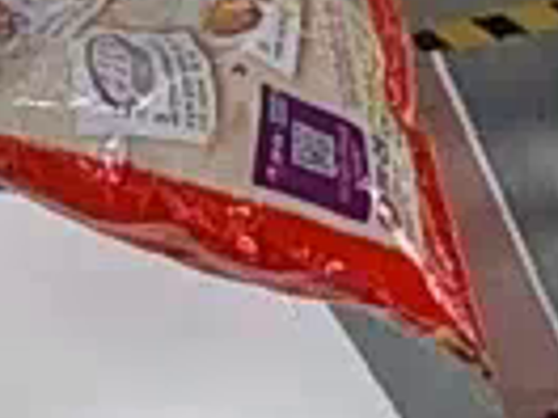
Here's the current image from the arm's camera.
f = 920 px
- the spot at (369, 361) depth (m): 2.62
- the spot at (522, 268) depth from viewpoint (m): 4.24
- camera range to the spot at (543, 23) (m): 2.27
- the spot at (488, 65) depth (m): 4.29
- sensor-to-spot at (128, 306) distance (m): 0.51
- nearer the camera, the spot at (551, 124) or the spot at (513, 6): spot at (513, 6)
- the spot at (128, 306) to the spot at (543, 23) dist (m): 1.97
